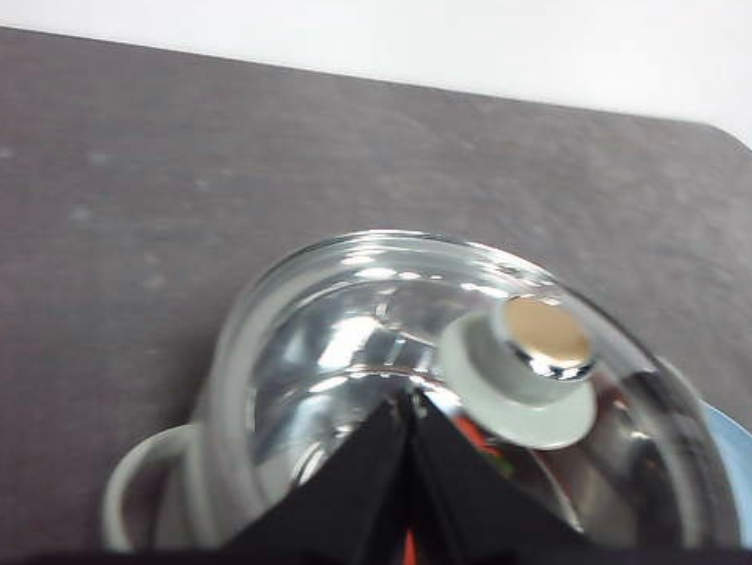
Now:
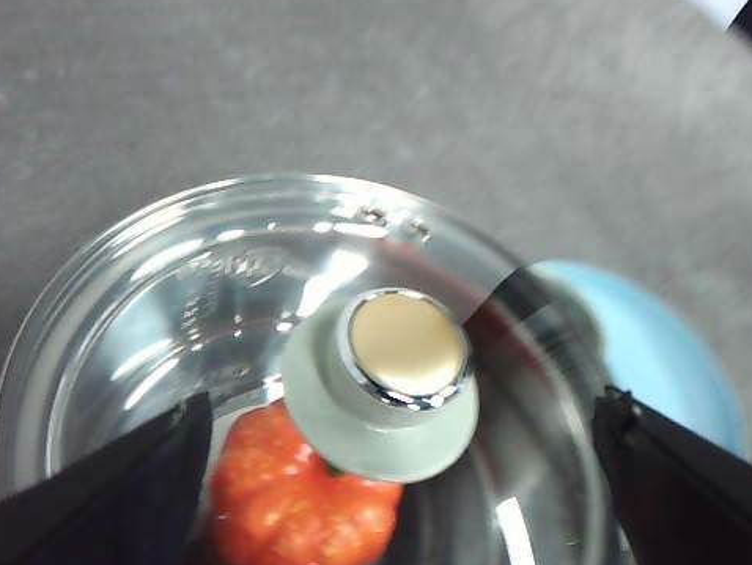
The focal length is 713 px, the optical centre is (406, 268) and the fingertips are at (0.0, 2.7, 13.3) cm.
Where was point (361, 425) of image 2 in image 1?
[502, 400]
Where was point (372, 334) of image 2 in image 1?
[520, 320]
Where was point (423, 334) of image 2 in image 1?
[559, 329]
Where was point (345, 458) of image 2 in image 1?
[489, 420]
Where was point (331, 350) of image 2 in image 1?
[483, 336]
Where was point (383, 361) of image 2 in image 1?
[527, 339]
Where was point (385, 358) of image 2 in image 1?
[529, 338]
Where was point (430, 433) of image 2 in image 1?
[553, 415]
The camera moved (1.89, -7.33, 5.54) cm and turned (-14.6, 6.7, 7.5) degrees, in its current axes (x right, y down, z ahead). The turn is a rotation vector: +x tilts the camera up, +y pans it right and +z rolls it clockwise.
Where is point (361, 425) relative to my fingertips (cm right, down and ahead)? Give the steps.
In image 1: (502, 400)
Lens distortion: small
With the camera's turn undone = (502, 400) rotated by (14.6, -6.7, -7.5) degrees = (421, 209)
Parallax in y = 209 − 425 = -216 px
Pixels from centre = 209 − 268 = -59 px
Depth = (focal length × move down − pixels from centre × move ahead) ÷ parallax = (713 × (-7.33) − (-59) × 5.54) ÷ (-216) = (-5226.29 − (-326.86)) ÷ (-216) = -4899.43 ÷ (-216) = 22.7 cm
Right of the camera = (x − centre x) × depth ÷ focal length = (361 − 406) × 22.7 ÷ 713 = -1.4 cm
Down from the camera = (y − centre y) × depth ÷ focal length = (425 − 268) × 22.7 ÷ 713 = 5.0 cm
From the fingertips = (right, down, depth) − fingertips = (-1.4, 5.0, 22.7) − (0.0, 2.7, 13.3) = (-1.4, 2.3, 9.4) cm
Would the fingertips close on that exact spot? no
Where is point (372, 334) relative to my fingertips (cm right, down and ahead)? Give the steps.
In image 1: (520, 320)
Lens distortion: small
With the camera's turn undone = (520, 320) rotated by (14.6, -6.7, -7.5) degrees = (430, 128)
Parallax in y = 128 − 334 = -206 px
Pixels from centre = 128 − 268 = -140 px
Depth = (focal length × move down − pixels from centre × move ahead) ÷ parallax = (713 × (-7.33) − (-140) × 5.54) ÷ (-206) = (-5226.29 − (-775.6)) ÷ (-206) = -4450.69 ÷ (-206) = 21.6 cm
Right of the camera = (x − centre x) × depth ÷ focal length = (372 − 406) × 21.6 ÷ 713 = -1.0 cm
Down from the camera = (y − centre y) × depth ÷ focal length = (334 − 268) × 21.6 ÷ 713 = 2.0 cm
From the fingertips = (right, down, depth) − fingertips = (-1.0, 2.0, 21.6) − (0.0, 2.7, 13.3) = (-1.0, -0.7, 8.3) cm
Would the fingertips close on that exact spot? no
